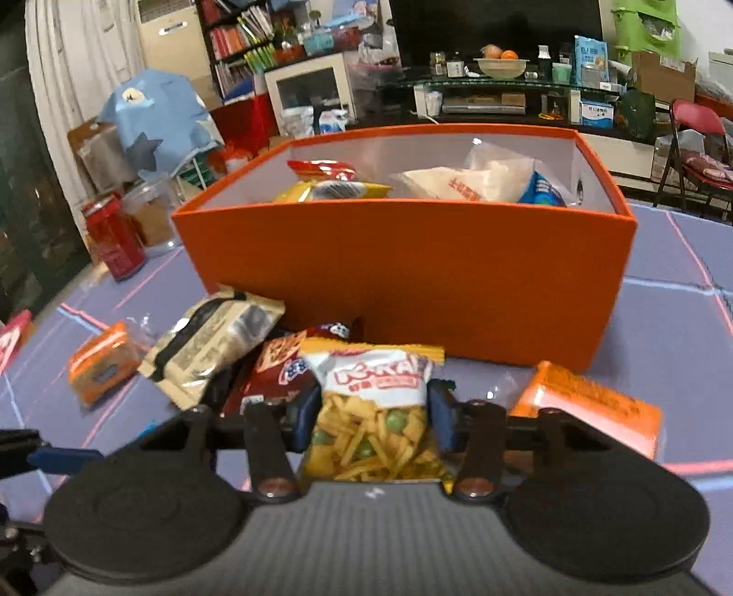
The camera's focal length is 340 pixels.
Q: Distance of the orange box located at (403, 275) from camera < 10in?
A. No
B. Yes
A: B. Yes
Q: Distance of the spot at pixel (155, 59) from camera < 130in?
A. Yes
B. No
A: A. Yes
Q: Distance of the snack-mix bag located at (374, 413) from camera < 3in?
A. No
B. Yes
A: A. No
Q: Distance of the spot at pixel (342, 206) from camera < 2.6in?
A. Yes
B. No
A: B. No
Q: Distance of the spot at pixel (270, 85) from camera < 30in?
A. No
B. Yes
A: A. No
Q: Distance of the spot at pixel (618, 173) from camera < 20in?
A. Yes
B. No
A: B. No
